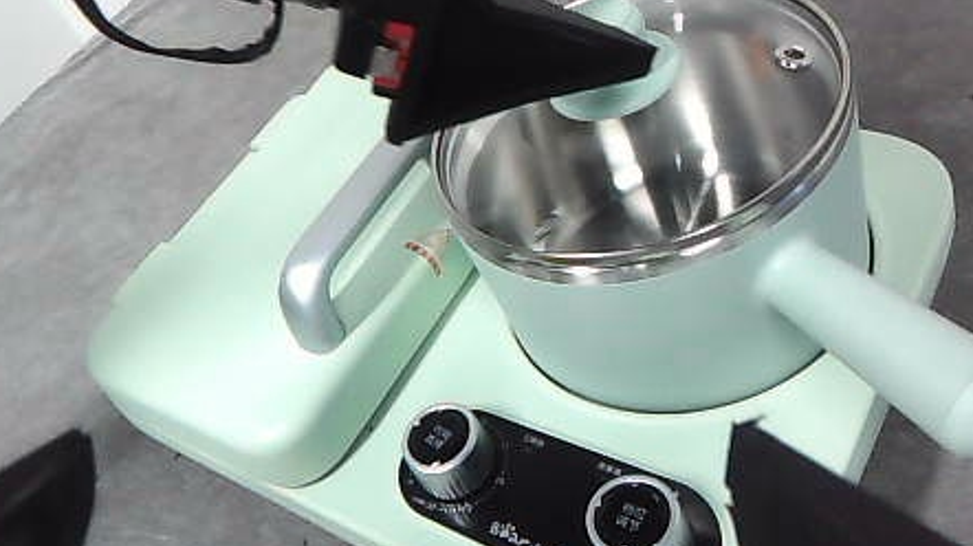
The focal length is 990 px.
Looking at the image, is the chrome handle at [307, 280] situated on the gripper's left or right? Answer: left
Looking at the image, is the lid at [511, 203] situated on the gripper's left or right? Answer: right
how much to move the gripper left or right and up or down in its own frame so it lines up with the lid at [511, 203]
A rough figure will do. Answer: 4 centimeters right, then 7 centimeters down
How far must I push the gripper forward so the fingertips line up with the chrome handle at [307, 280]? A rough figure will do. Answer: 28 centimeters
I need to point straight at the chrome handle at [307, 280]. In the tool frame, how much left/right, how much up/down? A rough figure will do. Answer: 4 centimeters left, then 10 centimeters down
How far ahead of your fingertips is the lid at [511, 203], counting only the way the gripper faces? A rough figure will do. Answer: 28 centimeters
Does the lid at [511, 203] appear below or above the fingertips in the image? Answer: above
